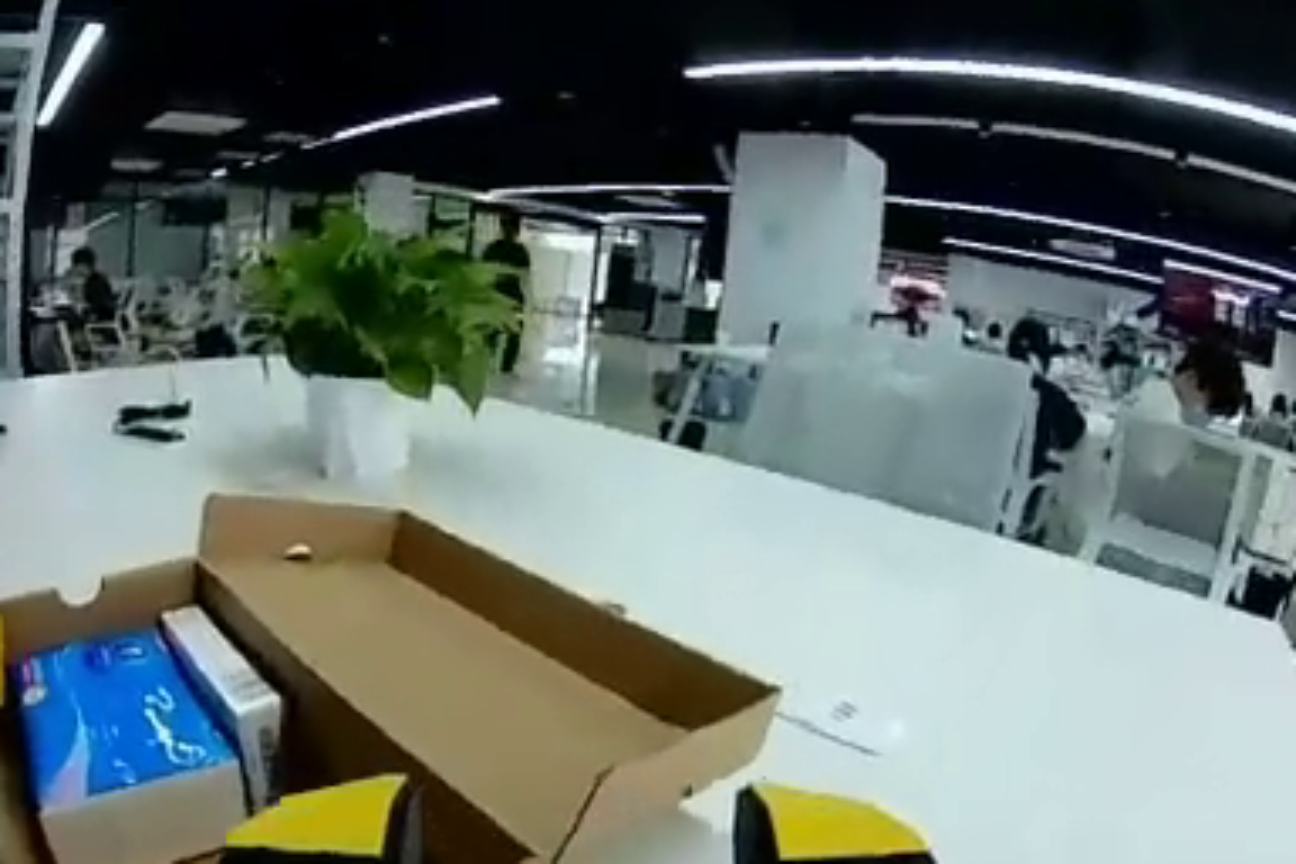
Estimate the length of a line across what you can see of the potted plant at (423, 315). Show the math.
Real size ≈ 25.8 cm
Opposite edges: (301, 372), (494, 283)
Size in the image = √((494 - 301)² + (372 - 283)²) = 213 px
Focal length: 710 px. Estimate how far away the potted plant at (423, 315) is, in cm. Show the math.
Distance = focal length · real size / size in the image = 710 · 25.8 / 213 = 86.0 cm
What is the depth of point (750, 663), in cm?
50.6
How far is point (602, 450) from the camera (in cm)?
112.0
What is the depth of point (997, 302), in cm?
460.6
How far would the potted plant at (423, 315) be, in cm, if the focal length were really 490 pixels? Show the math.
Distance = focal length · real size / size in the image = 490 · 25.8 / 213 = 59.4 cm
